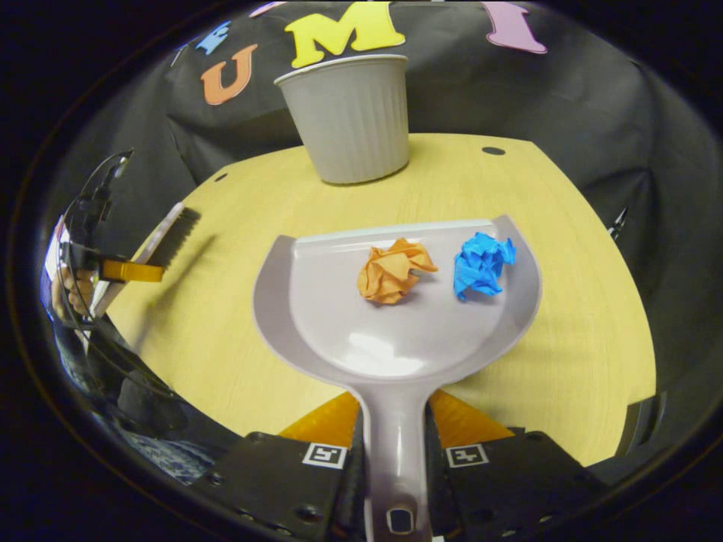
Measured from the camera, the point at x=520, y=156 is 37.1 centimeters away.
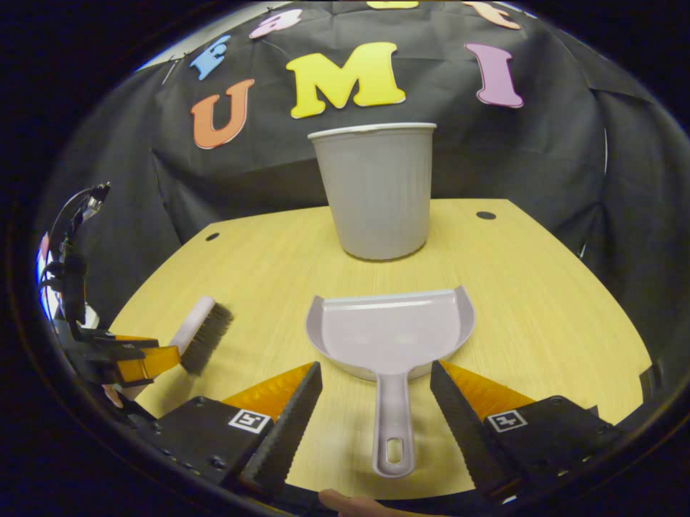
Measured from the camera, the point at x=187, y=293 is 37.2 centimeters away.
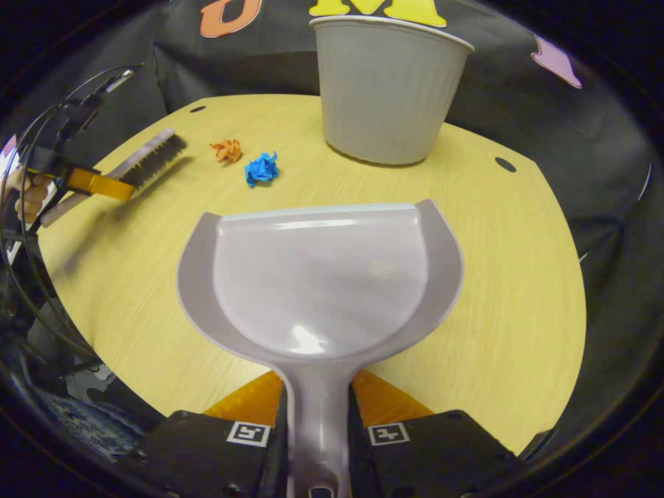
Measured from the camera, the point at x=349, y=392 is 10.1 centimeters away.
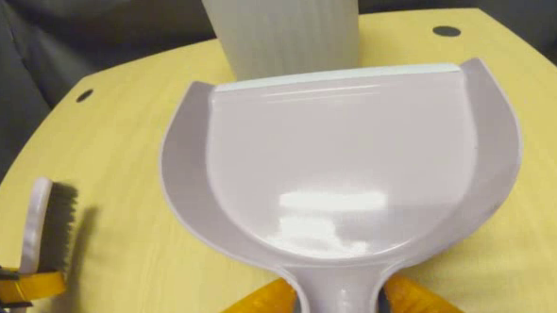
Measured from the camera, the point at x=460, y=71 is 17.1 centimeters away.
